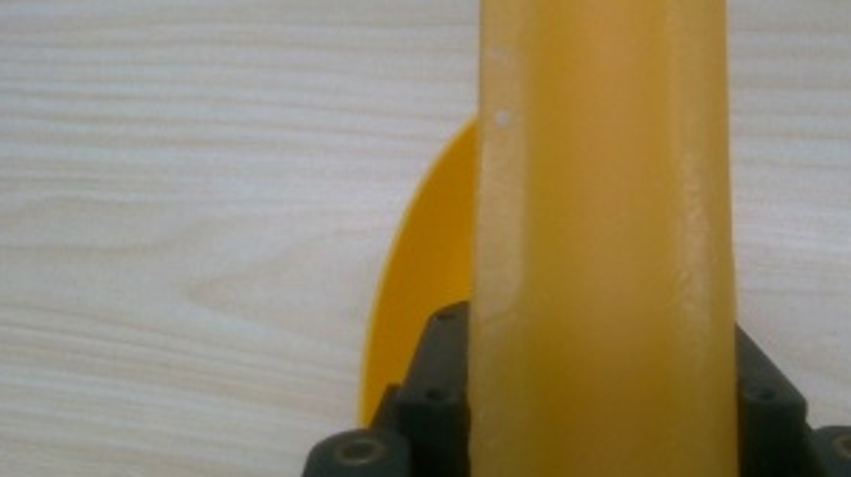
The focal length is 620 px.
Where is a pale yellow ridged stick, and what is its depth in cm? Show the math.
Pixel: (605, 310)
Endpoints: (475, 306), (733, 306)
Size in pixels = 733 - 475 = 258 px
Actual size ≈ 3.1 cm
Depth = focal length * actual size / size in pixels = 620 * 3.1 / 258 = 7.4 cm
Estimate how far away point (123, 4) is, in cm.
22.4
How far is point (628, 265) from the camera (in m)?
0.071
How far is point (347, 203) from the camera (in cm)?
20.0
